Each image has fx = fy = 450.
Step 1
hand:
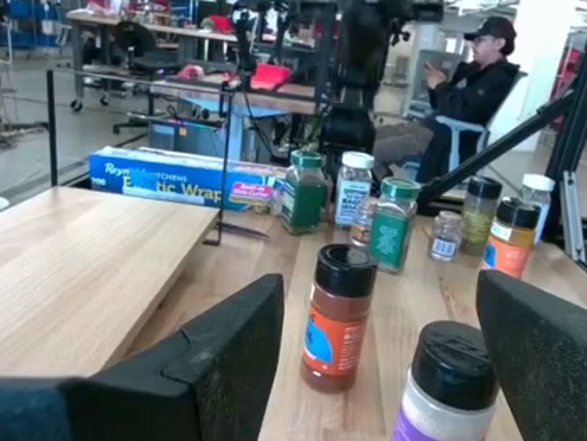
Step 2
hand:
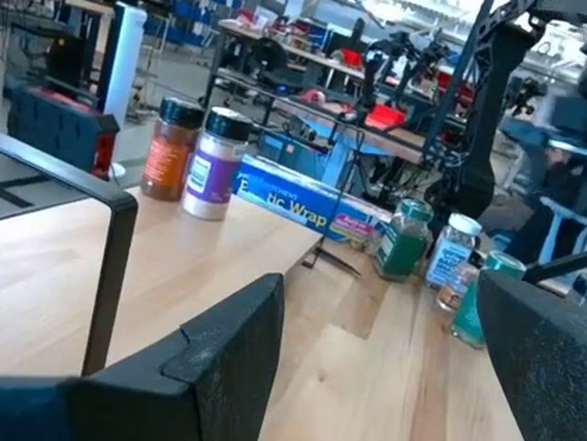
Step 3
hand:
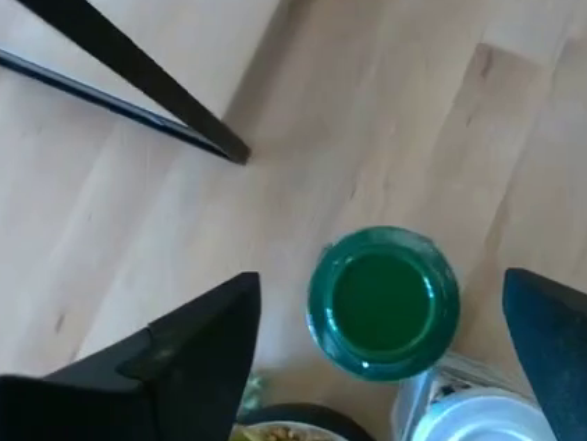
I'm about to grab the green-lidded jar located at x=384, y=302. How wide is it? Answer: Approximately 4.4 centimeters
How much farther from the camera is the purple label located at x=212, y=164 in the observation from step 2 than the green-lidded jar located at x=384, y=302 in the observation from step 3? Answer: 32.3 centimeters
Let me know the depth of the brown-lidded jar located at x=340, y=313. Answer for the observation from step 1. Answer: Approximately 31.6 centimeters
